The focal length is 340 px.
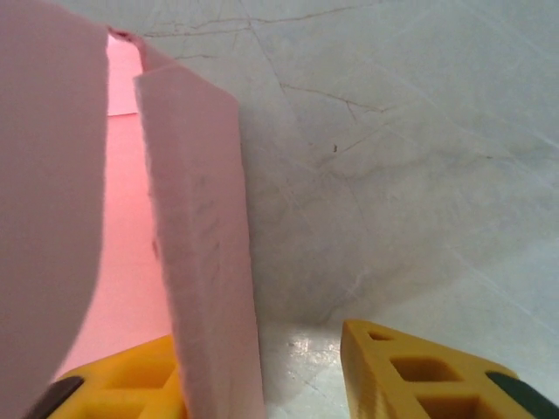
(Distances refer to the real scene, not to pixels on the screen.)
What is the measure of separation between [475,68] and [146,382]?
10.2cm

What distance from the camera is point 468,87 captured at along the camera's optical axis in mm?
81

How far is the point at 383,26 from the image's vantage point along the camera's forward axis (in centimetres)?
8.2

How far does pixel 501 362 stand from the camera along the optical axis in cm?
9.2

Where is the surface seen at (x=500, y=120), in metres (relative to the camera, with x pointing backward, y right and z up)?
(-0.081, 0.054, 0.022)

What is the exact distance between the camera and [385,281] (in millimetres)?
93

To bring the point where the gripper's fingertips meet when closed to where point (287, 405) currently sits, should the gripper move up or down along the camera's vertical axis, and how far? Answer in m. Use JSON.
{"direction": "down", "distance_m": 0.026}

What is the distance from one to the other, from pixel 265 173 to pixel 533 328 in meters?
0.082

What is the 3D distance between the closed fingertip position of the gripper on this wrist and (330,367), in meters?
0.020

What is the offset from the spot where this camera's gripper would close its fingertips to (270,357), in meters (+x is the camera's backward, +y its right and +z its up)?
(-0.011, -0.003, -0.010)

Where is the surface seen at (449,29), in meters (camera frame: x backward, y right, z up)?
(-0.080, 0.041, 0.042)

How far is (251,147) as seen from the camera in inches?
3.65

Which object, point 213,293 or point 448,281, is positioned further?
point 448,281

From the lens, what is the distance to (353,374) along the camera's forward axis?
80mm

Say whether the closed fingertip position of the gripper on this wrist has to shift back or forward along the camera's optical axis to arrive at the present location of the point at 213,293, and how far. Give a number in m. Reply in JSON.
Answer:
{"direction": "back", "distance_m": 0.031}

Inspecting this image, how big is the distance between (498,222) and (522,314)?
2.6cm

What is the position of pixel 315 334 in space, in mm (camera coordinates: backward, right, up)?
(-100, 12, -36)

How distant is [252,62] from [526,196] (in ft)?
0.250

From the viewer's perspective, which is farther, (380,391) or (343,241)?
(343,241)

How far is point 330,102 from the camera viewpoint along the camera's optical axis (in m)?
0.087

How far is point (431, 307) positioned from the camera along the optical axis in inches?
3.65

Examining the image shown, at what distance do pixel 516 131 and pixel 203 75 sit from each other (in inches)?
3.13

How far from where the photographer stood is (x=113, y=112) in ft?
0.314

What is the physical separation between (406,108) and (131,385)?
88mm
